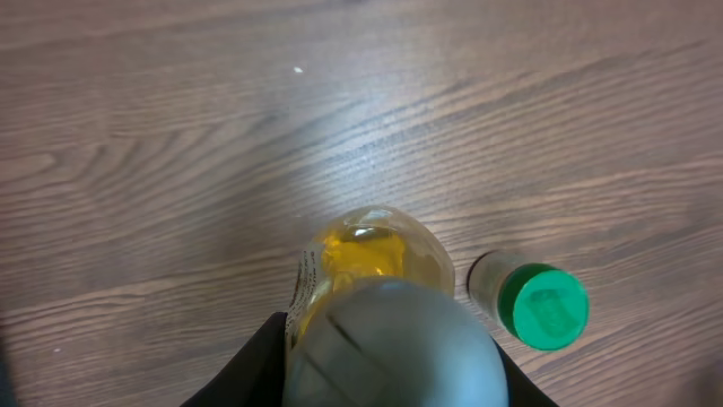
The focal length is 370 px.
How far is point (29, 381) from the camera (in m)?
0.31
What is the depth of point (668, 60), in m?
0.38
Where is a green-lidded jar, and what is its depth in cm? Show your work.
Location: (528, 294)
Opposite edges: (512, 334), (543, 263)
Apparent size = sqrt((543 - 512)^2 + (334 - 263)^2) = 77 px
True size: about 6.1 cm
Depth = focal length * true size / apparent size = 370 * 6.1 / 77 = 29.3 cm
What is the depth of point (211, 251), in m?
0.33
